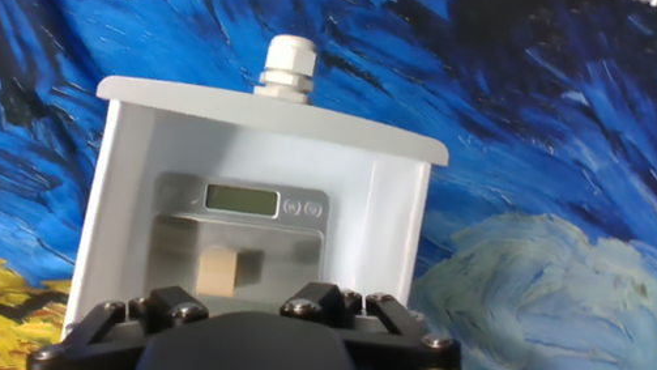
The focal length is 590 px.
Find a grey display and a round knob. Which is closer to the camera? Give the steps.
Grey display: at (240, 199), depth ≈ 34.6 cm
Round knob: at (289, 66), depth ≈ 29.6 cm
Comparison: 29.6 < 34.6
Answer: round knob
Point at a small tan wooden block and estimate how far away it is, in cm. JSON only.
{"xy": [222, 272], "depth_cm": 33.2}
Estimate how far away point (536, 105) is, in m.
0.465
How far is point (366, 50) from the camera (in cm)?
46.6
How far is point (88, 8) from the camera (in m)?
0.465
